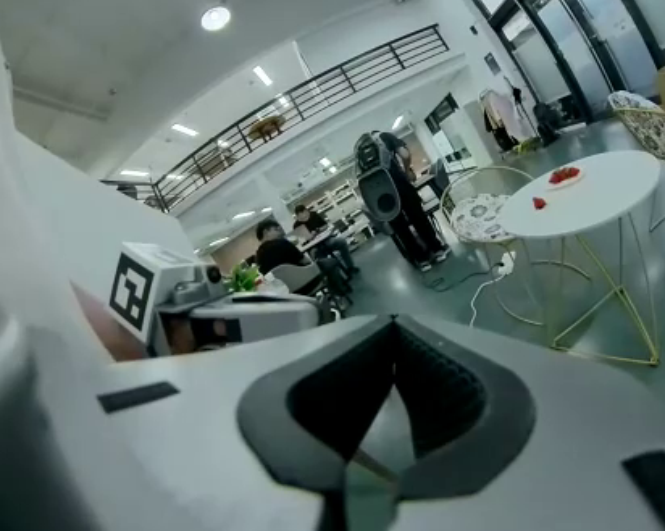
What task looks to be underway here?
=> Unclear; the gripper isn't visibly holding anything.
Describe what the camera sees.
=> A tilted wide-angle view past a dark gripper into a bright open office, with people seated at desks, someone standing with a large backpack-like item, and a round white table with red items on it under a railed upper level.
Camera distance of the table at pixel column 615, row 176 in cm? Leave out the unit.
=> 31
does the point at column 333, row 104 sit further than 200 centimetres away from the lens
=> Yep.
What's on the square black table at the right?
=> The table is round and white; small red items are on it.
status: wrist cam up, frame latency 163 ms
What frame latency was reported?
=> 163 ms
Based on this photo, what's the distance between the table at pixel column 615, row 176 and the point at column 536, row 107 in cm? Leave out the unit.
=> 408
